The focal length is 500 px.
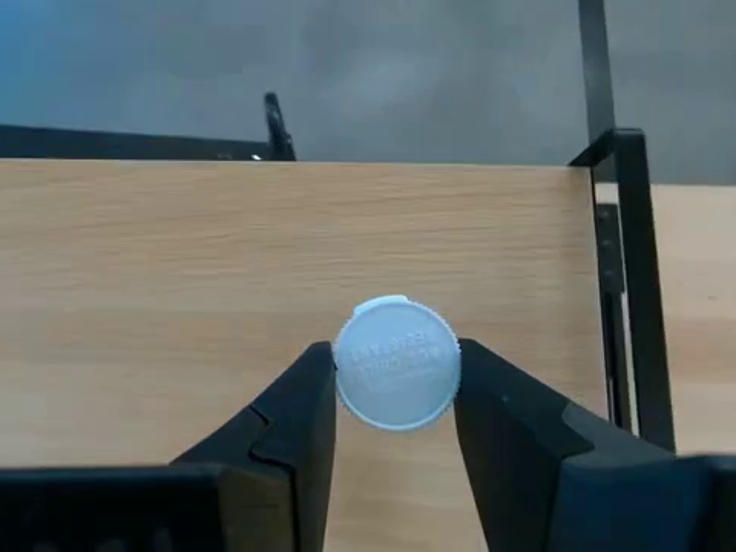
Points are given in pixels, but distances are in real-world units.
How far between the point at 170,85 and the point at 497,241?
1249mm

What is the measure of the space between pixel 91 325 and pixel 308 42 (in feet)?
4.079

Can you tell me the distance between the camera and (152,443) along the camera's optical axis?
17.9 cm

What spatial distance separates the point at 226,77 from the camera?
4.046ft

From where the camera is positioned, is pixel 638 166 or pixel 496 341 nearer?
pixel 638 166

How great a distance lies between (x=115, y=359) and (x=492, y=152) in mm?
1170

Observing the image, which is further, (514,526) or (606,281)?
(606,281)

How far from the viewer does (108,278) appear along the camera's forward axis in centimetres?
18.7

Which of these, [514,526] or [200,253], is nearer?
[514,526]

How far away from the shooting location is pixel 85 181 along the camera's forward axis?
0.632 ft

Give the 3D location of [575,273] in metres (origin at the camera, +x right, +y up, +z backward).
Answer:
(0.082, 0.001, -0.198)

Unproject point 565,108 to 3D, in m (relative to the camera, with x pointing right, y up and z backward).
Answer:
(0.496, 0.424, -1.268)

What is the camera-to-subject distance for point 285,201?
196mm

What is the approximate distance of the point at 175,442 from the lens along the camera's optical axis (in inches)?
7.06

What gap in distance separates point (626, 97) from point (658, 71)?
12.4 centimetres

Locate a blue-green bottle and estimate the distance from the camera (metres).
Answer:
(397, 365), 0.097 metres

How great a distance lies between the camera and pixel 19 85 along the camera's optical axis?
1212mm

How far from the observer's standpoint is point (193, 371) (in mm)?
184
